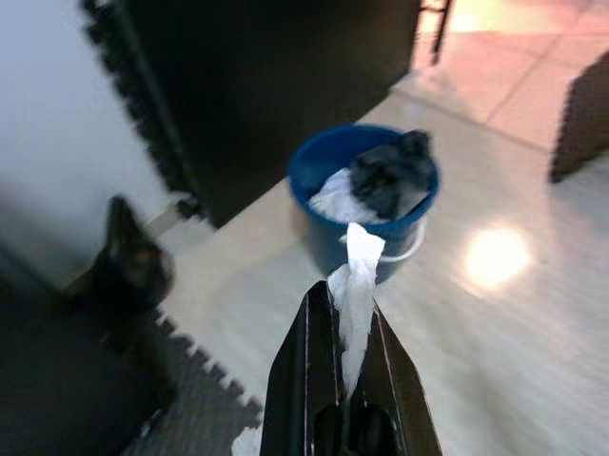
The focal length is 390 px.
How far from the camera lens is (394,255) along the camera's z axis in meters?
0.767

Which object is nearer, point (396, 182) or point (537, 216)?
point (396, 182)

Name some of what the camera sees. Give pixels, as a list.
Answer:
- white tissue [358,285]

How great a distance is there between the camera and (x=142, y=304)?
834 millimetres

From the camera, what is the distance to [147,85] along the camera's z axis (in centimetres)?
65.8

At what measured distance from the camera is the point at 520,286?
0.872 meters

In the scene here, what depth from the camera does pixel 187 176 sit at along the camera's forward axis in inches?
32.93

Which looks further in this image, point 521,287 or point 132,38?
point 521,287

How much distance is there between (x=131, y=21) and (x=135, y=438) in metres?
0.709

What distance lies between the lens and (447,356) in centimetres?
79.7

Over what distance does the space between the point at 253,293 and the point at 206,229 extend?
0.220 m

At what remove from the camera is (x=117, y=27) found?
0.590 meters

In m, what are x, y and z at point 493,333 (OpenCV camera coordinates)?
(0.393, 0.227, 0.819)

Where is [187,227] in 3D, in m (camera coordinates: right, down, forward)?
(-0.304, 0.001, 0.987)

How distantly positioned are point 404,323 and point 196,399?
451mm

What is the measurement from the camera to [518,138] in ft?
3.709

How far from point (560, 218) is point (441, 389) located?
53.8cm

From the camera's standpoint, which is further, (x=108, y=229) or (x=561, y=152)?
(x=561, y=152)
